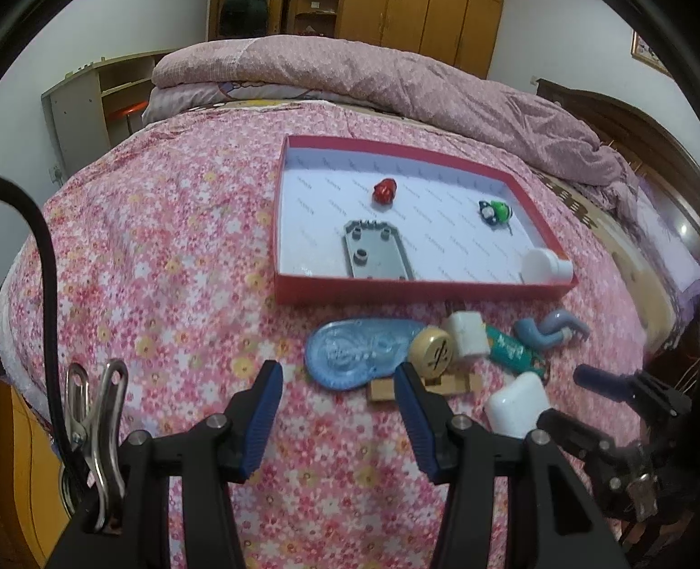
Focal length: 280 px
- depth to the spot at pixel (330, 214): 224 millimetres
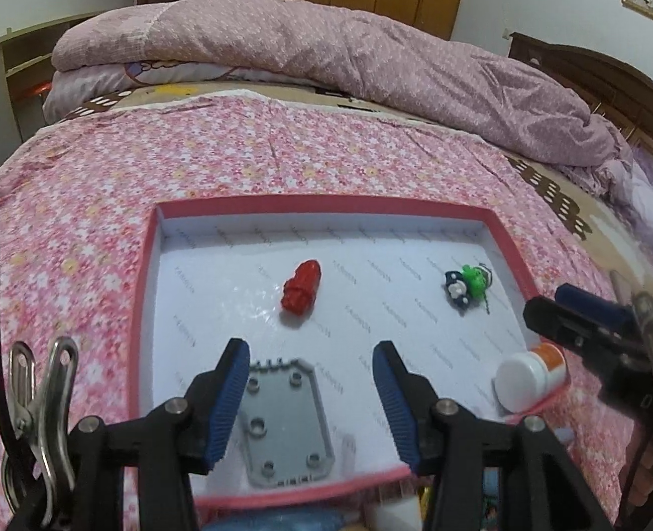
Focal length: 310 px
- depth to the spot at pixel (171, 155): 283 millimetres
